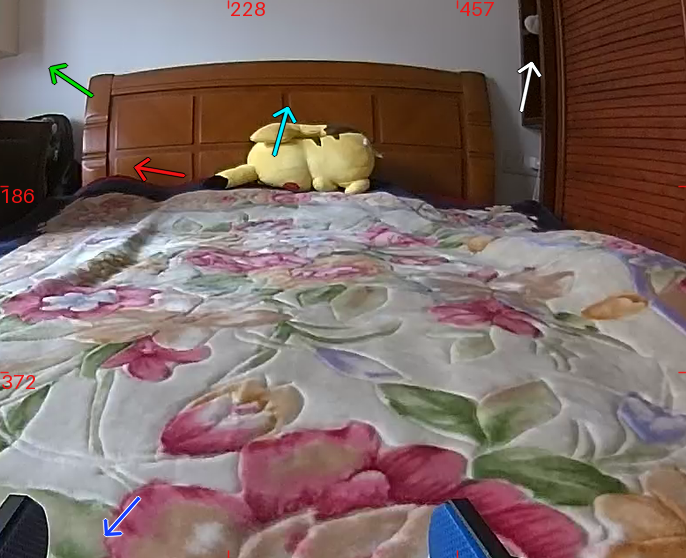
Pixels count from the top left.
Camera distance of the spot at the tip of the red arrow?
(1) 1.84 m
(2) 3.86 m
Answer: 1
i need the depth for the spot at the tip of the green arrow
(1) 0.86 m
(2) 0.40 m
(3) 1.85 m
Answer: 3
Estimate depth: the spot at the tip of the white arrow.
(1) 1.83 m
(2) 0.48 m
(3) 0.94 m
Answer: 1
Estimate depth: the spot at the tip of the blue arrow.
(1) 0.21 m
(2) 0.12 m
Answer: 1
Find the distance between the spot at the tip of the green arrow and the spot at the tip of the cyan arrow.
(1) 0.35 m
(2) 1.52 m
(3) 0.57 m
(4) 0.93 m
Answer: 4
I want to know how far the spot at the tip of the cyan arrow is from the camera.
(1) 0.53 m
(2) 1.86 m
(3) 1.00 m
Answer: 2
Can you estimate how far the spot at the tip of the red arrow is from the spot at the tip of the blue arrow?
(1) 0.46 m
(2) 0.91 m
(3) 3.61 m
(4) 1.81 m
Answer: 4
